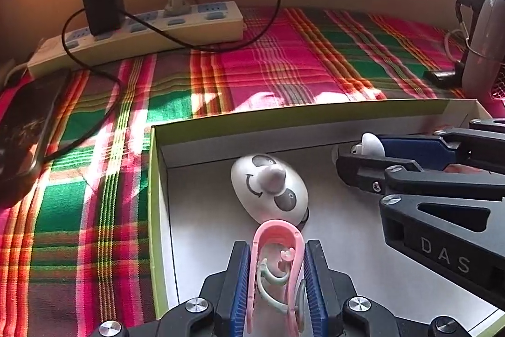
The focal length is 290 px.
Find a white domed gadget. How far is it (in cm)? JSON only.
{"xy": [269, 188], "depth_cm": 13.5}
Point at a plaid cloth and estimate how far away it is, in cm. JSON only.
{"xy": [56, 264], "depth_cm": 12.0}
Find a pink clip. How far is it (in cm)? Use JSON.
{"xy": [276, 230], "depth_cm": 12.4}
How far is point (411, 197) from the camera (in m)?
0.096
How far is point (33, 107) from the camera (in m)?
0.186
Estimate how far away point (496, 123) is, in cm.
12.6
